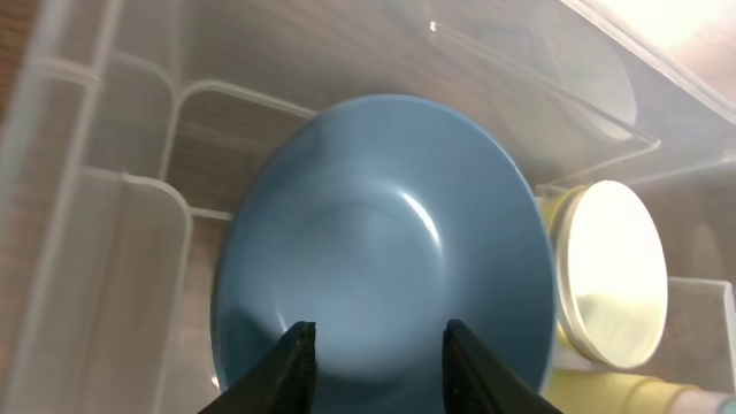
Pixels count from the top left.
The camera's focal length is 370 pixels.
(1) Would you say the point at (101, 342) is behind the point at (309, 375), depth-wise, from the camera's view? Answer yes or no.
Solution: Yes
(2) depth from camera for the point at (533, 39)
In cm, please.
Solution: Maybe 16.0 cm.
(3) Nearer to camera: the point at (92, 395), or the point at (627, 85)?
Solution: The point at (92, 395) is closest.
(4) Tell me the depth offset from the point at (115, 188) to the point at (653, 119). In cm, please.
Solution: 3.9 cm farther.
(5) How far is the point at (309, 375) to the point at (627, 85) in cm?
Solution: My estimate is 19.7 cm.
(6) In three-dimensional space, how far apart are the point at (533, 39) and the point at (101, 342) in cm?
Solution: approx 22.7 cm
